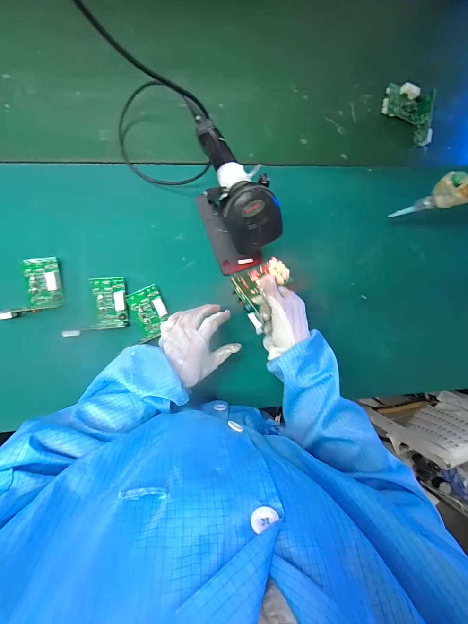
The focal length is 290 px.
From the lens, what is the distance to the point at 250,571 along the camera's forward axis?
16.6 centimetres

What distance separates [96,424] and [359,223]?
1.828 feet

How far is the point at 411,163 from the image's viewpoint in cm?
58.4

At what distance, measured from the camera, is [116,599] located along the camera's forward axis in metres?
0.151

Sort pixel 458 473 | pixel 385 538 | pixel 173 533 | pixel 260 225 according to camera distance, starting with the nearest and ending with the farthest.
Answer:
pixel 173 533
pixel 385 538
pixel 260 225
pixel 458 473

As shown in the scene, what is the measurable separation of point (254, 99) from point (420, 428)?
2.677ft

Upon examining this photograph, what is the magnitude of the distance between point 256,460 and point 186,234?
1.279 ft

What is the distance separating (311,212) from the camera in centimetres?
53.7

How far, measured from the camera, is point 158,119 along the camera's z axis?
1.626 ft

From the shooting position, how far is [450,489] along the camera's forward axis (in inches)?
28.57

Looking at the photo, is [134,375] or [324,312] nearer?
[134,375]

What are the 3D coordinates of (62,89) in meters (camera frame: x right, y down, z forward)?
(-0.289, -0.376, 0.485)

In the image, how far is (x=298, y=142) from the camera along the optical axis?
1.805 ft

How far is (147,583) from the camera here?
16.1cm

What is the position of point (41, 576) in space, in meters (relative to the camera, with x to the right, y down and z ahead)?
(-0.108, 0.148, 0.161)

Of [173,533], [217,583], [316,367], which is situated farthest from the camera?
[316,367]

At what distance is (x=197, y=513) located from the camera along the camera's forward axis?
0.653ft

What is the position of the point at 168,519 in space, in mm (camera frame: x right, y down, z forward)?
(-44, 138, 191)

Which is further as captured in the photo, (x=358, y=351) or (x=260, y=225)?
(x=358, y=351)

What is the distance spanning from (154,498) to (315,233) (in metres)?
0.490

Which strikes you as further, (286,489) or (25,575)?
(286,489)

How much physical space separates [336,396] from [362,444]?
2.66 inches

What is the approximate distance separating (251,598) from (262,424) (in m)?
0.303
